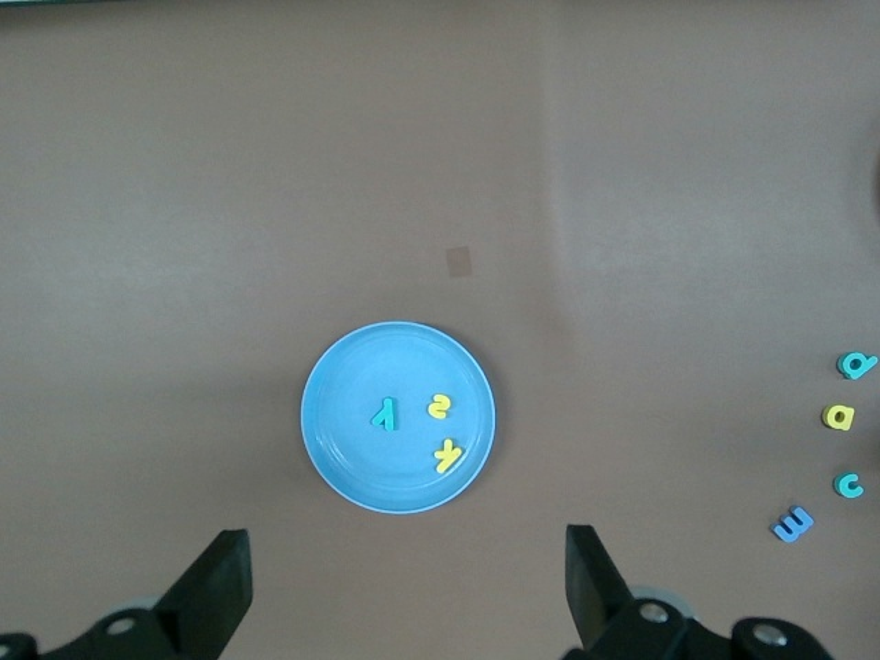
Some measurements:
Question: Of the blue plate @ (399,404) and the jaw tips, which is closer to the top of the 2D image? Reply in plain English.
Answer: The blue plate @ (399,404) is nearer the top of the 2D image than the jaw tips.

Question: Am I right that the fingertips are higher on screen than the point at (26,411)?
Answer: No.

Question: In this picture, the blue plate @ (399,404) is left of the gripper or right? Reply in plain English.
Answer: I'm going with left.

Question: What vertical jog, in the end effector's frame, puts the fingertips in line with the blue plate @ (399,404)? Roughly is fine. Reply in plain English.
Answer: Move the gripper 4 centimeters down.

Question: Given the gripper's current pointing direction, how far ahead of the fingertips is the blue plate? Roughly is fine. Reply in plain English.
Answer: 39 centimeters more.

